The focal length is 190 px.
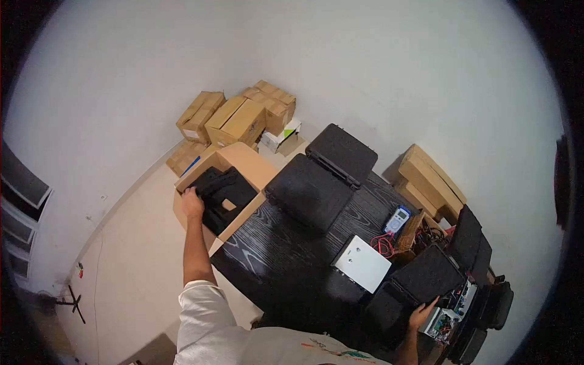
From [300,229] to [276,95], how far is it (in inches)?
45.25

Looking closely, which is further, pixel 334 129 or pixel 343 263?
pixel 334 129

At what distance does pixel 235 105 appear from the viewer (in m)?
1.334

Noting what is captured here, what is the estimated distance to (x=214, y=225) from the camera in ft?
2.372

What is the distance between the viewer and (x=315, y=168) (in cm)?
68.7

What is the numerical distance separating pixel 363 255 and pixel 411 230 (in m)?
0.237

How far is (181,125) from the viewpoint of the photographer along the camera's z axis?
49.78 inches

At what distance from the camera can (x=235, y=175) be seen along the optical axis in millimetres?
842

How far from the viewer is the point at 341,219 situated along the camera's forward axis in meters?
0.708

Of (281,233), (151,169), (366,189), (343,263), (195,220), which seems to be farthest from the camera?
(151,169)

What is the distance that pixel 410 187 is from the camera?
0.941 meters

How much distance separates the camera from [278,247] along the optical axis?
0.665 metres

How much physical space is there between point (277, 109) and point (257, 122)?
0.181 metres

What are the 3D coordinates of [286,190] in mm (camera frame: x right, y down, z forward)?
(7, 29, 649)

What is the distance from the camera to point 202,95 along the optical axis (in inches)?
56.64

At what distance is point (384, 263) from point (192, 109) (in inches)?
64.80

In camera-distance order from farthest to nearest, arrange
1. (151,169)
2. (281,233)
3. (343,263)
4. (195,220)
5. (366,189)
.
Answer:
1. (151,169)
2. (366,189)
3. (281,233)
4. (343,263)
5. (195,220)

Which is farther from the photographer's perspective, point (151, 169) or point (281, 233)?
point (151, 169)

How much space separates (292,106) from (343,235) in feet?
3.891

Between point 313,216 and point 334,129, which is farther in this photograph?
point 334,129

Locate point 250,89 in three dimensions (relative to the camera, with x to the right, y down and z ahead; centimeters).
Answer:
(-29.2, -80.9, 146.9)

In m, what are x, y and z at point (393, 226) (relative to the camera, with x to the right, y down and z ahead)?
(0.456, 0.185, 0.668)

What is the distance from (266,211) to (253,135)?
0.845m
